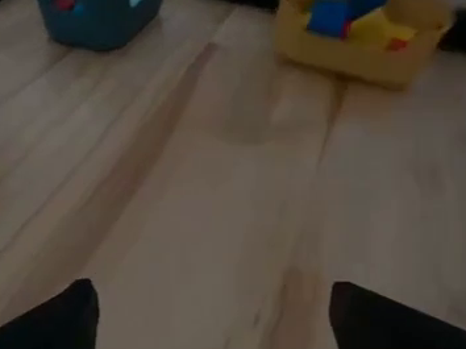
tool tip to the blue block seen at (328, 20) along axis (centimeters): 33
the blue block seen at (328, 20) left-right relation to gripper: right
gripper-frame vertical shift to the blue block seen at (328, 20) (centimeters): up: 10
